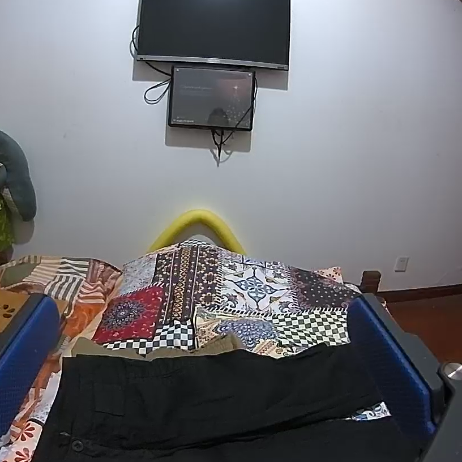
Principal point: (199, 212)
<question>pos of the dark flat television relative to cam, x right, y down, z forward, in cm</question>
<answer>(4.5, -83.7, 150.7)</answer>
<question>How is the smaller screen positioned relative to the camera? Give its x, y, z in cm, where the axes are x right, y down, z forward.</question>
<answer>(3.1, -47.1, 157.7)</answer>
